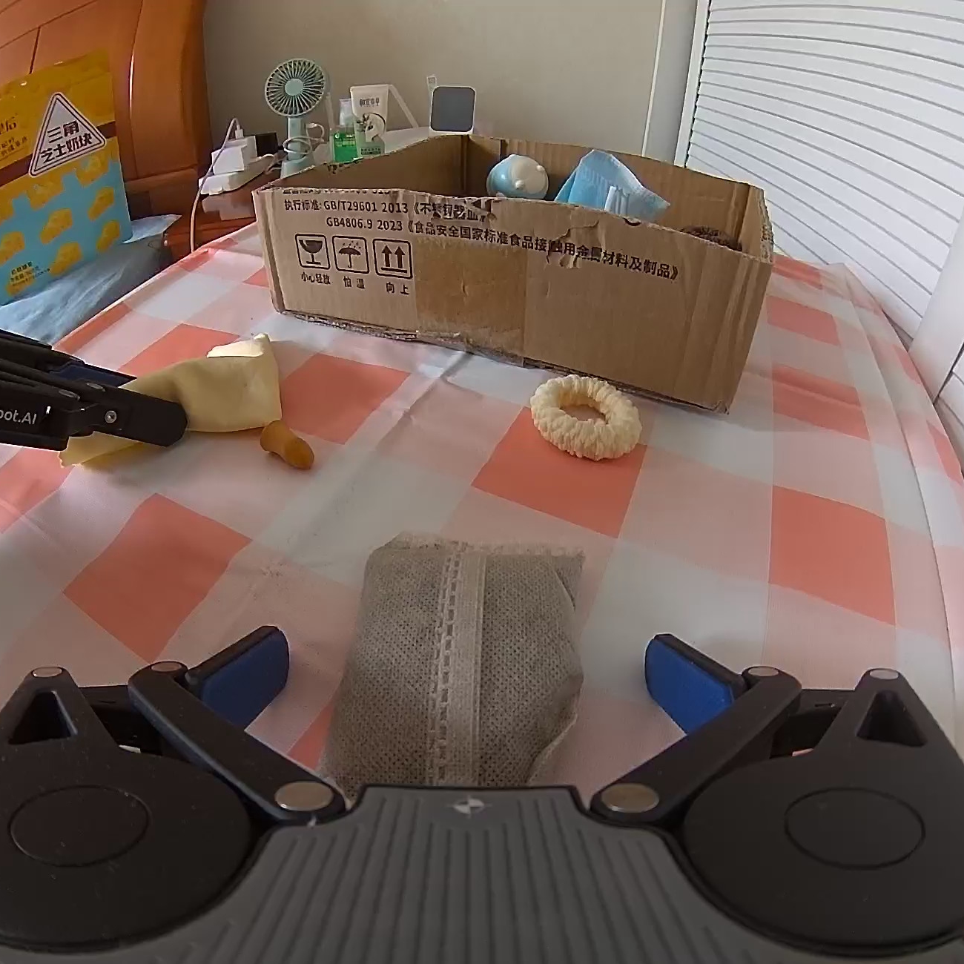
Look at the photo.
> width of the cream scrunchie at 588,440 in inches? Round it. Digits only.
2
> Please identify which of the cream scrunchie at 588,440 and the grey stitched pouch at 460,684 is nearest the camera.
grey stitched pouch
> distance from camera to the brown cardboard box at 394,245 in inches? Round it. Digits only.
9
